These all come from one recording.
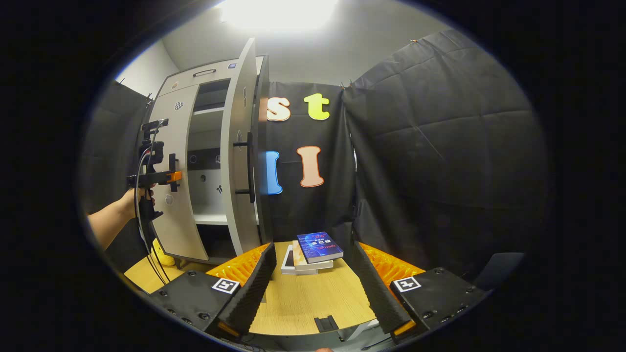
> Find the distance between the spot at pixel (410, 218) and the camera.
56.4 centimetres
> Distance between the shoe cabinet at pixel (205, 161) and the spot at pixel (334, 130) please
76.3 centimetres
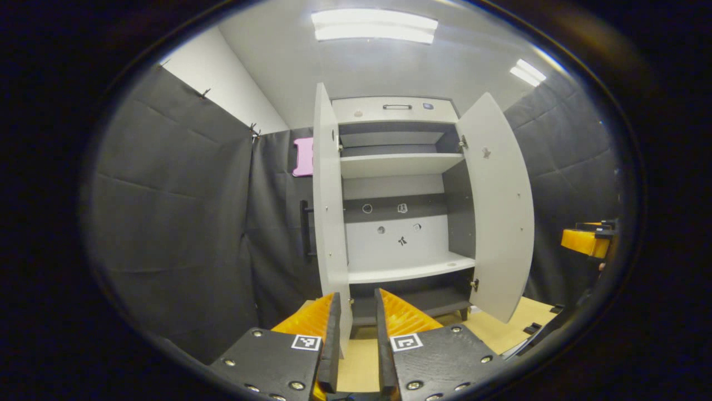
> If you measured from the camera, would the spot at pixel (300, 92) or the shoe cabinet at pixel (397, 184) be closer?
The shoe cabinet at pixel (397, 184)
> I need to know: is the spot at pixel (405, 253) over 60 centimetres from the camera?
Yes
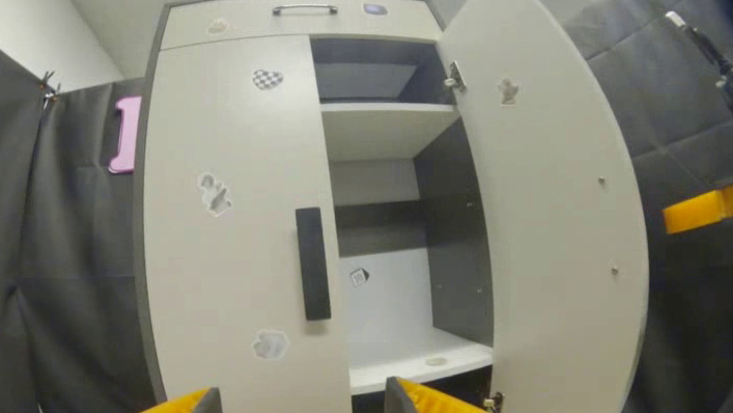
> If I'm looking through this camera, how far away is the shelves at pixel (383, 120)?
55.6 centimetres
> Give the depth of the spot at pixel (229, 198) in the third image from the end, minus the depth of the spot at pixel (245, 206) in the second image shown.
-81.6 centimetres
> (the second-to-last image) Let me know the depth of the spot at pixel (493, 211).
43.0 centimetres
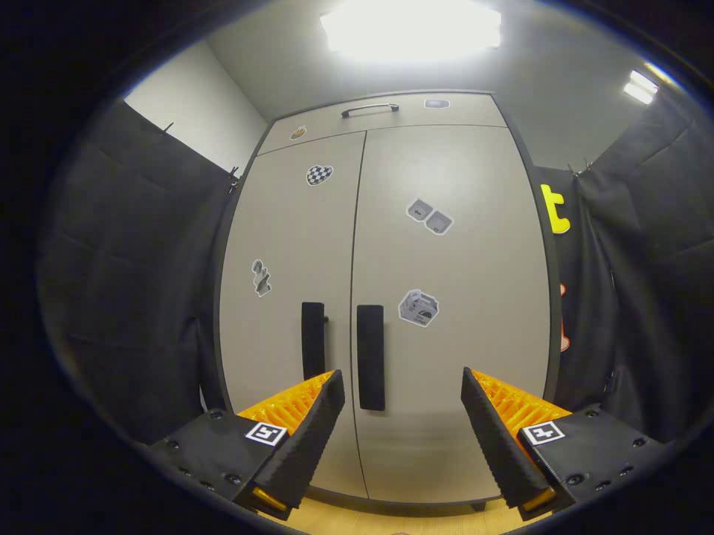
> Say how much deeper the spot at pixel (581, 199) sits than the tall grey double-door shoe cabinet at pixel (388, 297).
30.6 centimetres
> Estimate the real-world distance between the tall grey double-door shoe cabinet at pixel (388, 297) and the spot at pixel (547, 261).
19.7 centimetres
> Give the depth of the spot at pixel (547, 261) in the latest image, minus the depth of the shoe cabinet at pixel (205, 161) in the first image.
-37.1 centimetres
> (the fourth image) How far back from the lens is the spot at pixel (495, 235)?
24.4 centimetres
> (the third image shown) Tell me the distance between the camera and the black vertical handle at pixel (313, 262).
36.6 centimetres
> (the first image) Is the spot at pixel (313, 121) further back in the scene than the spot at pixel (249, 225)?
Yes
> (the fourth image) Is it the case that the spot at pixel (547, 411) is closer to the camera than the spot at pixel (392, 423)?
Yes
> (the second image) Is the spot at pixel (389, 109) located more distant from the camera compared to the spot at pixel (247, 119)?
No
